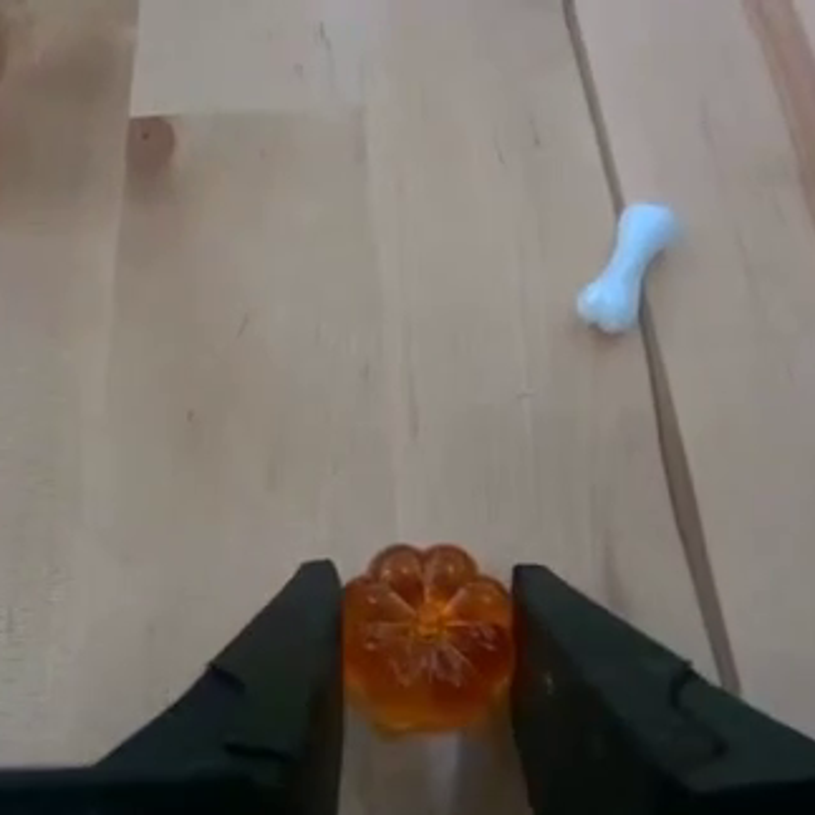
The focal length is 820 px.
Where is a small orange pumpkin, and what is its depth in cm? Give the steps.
Location: (427, 637)
Edges: (428, 548), (428, 732)
Apparent size = 732 − 548 = 184 px
Real size ≈ 2.3 cm
Distance from the camera = focal length × real size / apparent size = 820 × 2.3 / 184 = 10.2 cm
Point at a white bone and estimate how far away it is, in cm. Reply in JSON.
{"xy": [627, 266], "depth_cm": 13.2}
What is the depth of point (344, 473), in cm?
12.1
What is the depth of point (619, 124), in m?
0.148
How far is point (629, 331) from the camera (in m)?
0.130
